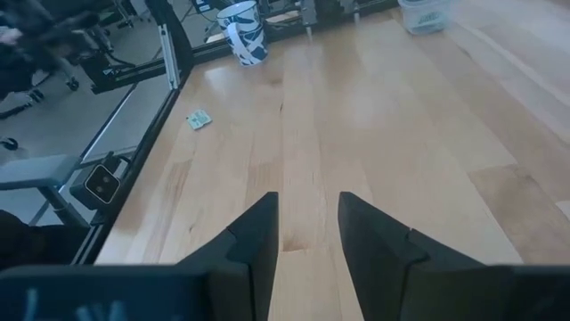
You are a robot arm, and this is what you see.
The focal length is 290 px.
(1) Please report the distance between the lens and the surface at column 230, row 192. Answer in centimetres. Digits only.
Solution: 36
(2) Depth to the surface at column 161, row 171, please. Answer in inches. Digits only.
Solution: 17
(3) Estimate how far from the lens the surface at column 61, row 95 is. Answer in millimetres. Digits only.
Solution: 3687
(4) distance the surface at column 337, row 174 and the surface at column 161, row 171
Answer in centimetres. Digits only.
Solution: 27
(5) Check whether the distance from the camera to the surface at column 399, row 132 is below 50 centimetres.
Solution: Yep
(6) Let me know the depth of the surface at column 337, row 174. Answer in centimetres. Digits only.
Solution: 33
